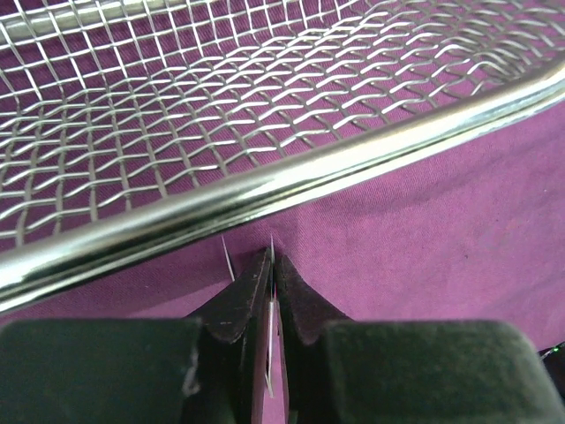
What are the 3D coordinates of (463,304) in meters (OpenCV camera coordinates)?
(0.135, 0.065, 0.248)

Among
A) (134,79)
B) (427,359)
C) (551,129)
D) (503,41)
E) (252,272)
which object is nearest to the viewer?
(427,359)

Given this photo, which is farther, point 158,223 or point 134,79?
point 134,79

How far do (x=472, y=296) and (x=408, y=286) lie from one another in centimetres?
7.9

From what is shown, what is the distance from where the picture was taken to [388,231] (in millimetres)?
170

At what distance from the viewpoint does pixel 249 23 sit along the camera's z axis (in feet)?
0.304

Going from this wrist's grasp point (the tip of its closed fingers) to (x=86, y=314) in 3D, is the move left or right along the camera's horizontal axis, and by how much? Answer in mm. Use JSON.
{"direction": "left", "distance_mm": 67}

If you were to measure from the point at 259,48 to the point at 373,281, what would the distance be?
138 millimetres

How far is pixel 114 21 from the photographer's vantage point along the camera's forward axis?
81 mm

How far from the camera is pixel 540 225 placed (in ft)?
0.755

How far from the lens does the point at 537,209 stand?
216 millimetres

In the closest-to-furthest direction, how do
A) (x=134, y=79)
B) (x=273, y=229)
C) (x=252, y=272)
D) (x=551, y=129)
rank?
(x=134, y=79), (x=252, y=272), (x=273, y=229), (x=551, y=129)

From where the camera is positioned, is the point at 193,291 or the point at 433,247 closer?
the point at 193,291

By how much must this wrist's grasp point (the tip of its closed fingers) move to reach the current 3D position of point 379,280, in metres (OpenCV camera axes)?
(0.058, 0.017, 0.040)

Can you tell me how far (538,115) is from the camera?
163 millimetres

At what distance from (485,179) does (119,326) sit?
0.191m

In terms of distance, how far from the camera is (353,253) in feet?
0.552

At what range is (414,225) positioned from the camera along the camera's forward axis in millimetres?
175

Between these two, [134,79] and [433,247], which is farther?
[433,247]

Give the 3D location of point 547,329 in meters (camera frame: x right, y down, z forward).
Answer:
(0.286, 0.121, 0.360)

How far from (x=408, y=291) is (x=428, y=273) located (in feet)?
0.052

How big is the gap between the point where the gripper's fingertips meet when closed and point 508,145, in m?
0.128

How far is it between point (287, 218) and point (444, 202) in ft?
0.292

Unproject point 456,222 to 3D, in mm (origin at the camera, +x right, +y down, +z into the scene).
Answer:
(99, 4, 188)

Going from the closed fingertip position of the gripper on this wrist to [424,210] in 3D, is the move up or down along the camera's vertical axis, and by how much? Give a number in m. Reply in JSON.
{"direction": "up", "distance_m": 0.021}

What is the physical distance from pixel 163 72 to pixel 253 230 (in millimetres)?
66

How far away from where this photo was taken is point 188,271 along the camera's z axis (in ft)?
0.435
